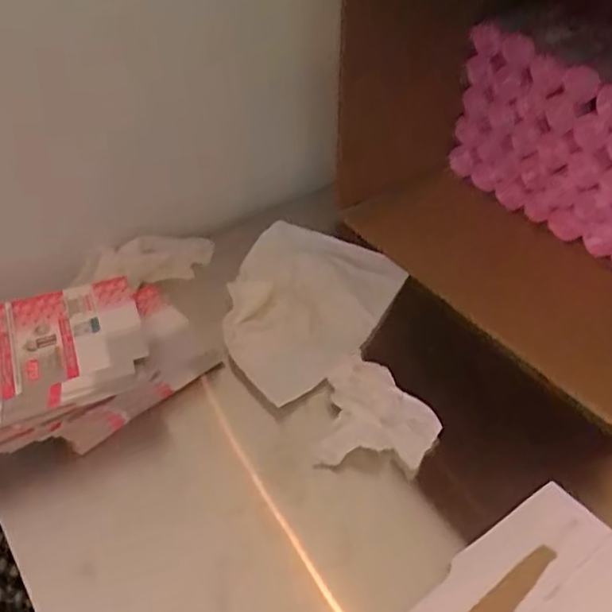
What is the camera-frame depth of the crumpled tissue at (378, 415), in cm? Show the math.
Edge pixels: (331, 401), (440, 422)
True size parallel to the image plane ≈ 6.9 cm
Apparent size = √((440 - 331)² + (422 - 401)²) = 111 px
Focal length ≈ 620 px
Distance from the camera = focal length · true size / apparent size = 620 · 6.9 / 111 = 38.5 cm
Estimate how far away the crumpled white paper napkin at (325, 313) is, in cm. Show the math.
Edge pixels: (378, 253), (271, 403)
True size parallel to the image plane ≈ 13.8 cm
Apparent size = √((378 - 271)² + (403 - 253)²) = 184 px
Distance from the camera = focal length · true size / apparent size = 620 · 13.8 / 184 = 46.5 cm
